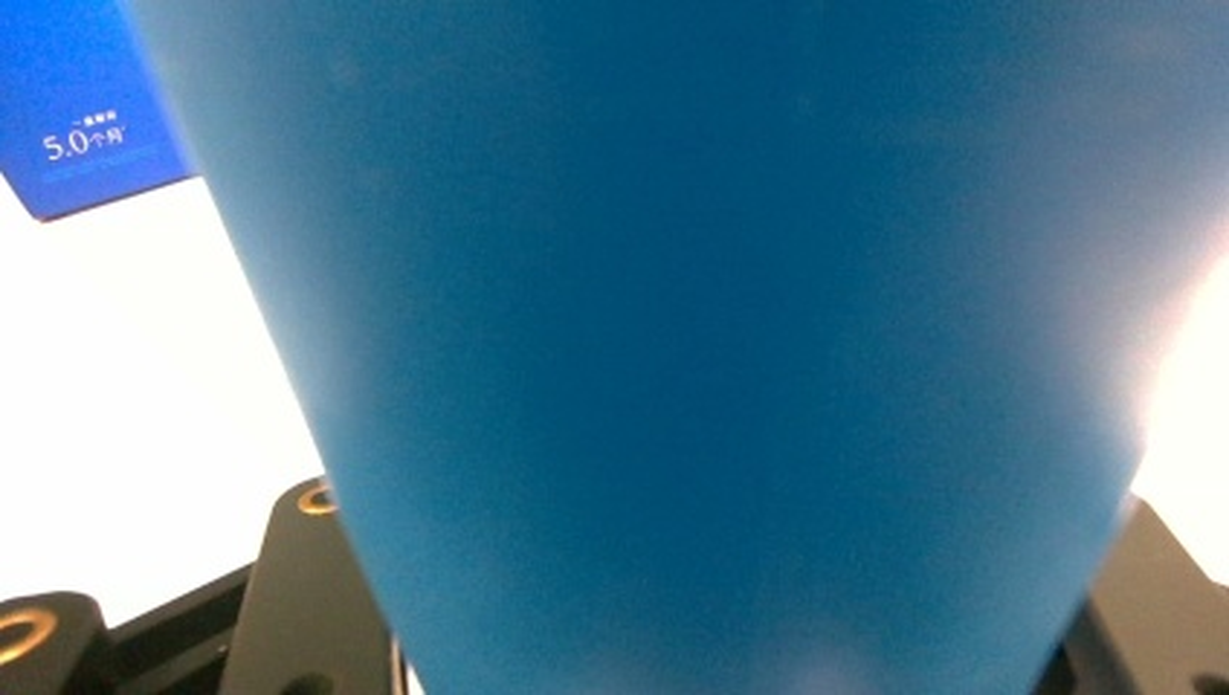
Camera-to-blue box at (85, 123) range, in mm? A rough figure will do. about 299 mm
